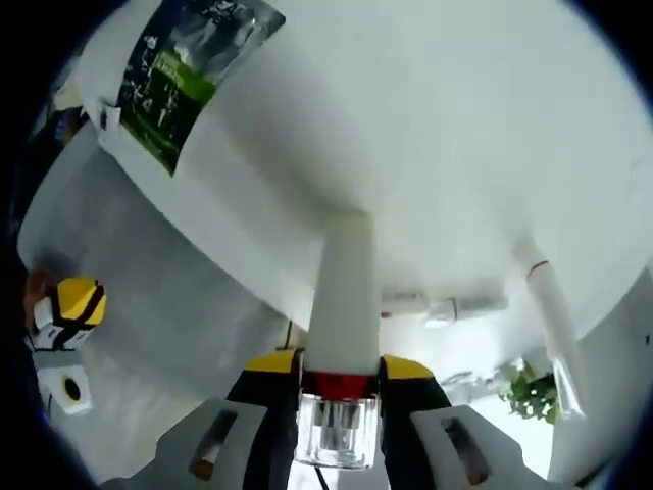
Checking: how far is pixel column 367, row 381 from my camera right now? In mm, please. Roughly is fine. Spell it out. -> Eighty-three millimetres
Guess how far pixel column 265, row 197 is from the lens. In mm, please. Roughly is fine. Spell it out. -> One hundred eighty-three millimetres
what depth is pixel column 339, row 174 at
In mm, please. Roughly is fine. Spell it out. -> One hundred sixty-five millimetres
